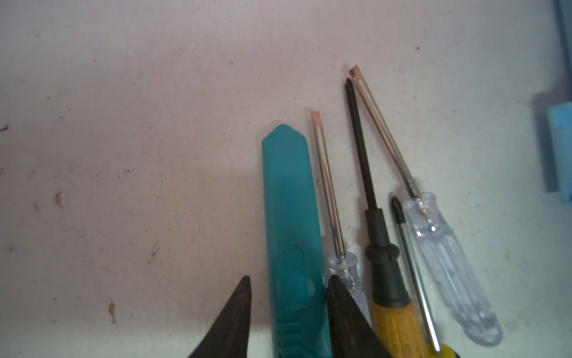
The spot at pixel 498,260 sits 11 centimetres from the camera.
As far as I can tell, the teal utility knife near 290,201 is 10 centimetres from the camera.
The spot at pixel 460,240 sits 11 centimetres from the camera.
From the viewpoint of this photo, the spot at pixel 390,50 is 11 centimetres away.
The 3D distance between the spot at pixel 460,240 and the spot at pixel 498,284 comes to 3 centimetres.
